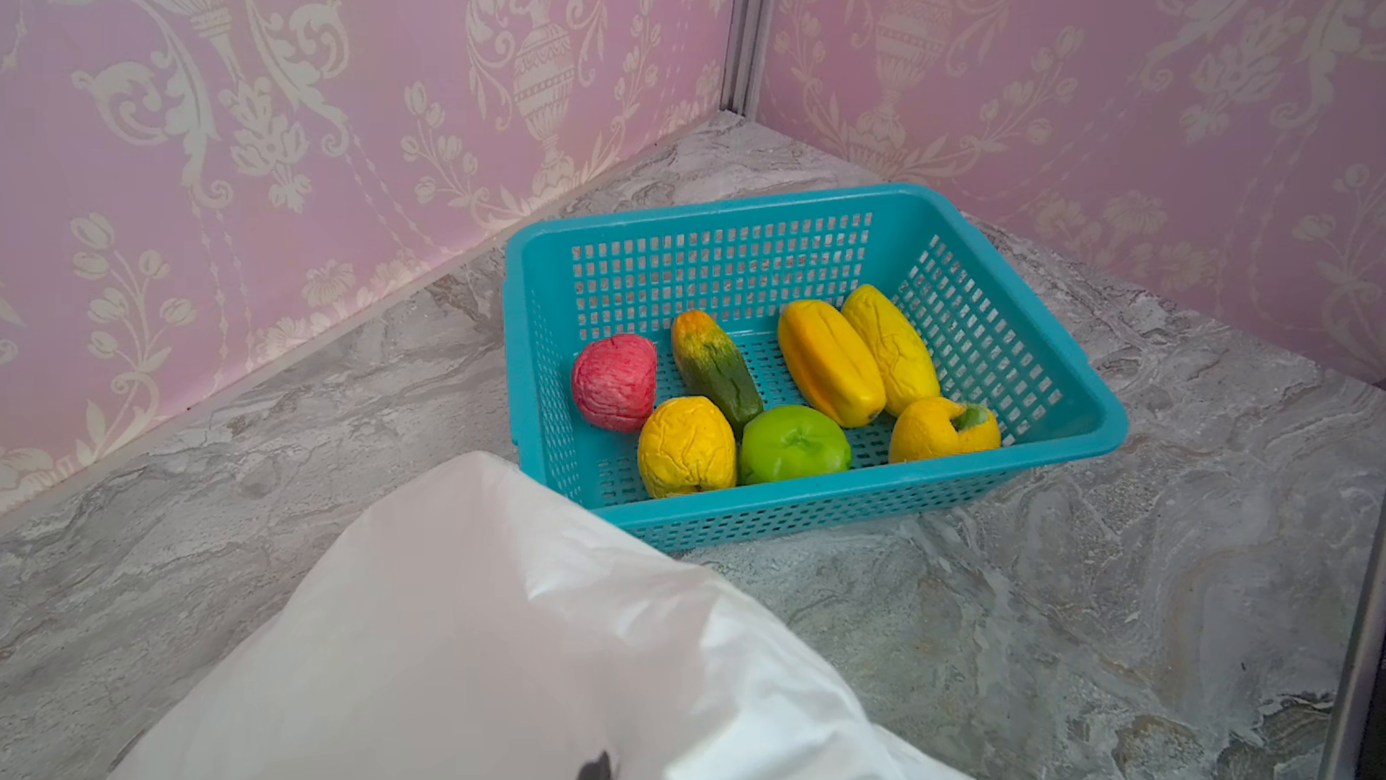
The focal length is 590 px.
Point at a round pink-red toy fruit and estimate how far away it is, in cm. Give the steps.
Location: (617, 364)
Edge pixels: (572, 381), (655, 384)
Apparent size = sqrt((655 - 572)^2 + (384 - 381)^2) = 83 px
True size ≈ 6.1 cm
Depth = focal length * true size / apparent size = 590 * 6.1 / 83 = 43.4 cm
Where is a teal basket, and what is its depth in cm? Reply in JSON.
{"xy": [606, 276], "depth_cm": 48.3}
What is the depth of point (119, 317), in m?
0.445
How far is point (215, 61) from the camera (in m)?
0.404
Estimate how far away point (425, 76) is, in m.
0.512
